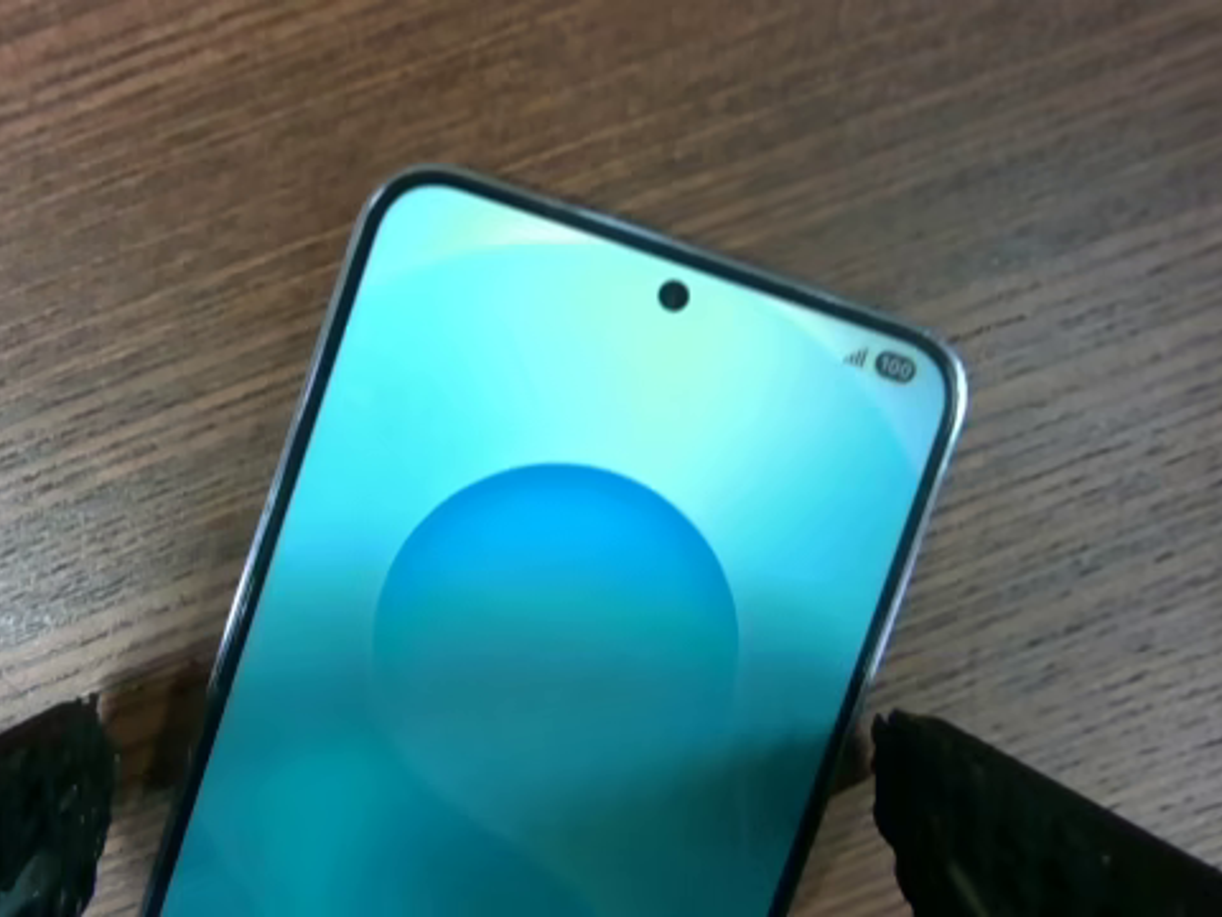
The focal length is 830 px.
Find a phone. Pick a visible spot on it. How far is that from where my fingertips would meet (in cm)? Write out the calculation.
Where the fingertips would meet: at (502, 754), depth ≈ 9.5 cm
Phone: at (625, 436), depth ≈ 9.3 cm
Forward = object depth - fingertip depth = 9.3 - 9.5 = -0.2 cm
Right of the fingertips ≈ 1.4 cm
Down from the fingertips ≈ -3.7 cm
Total distance = √(forward² + right² + down²) = √((-0.2)² + 1.4² + (-3.7)²) = 4.0 cm
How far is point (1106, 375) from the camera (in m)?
0.104
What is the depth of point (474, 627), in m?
0.094
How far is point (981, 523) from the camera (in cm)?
10.4
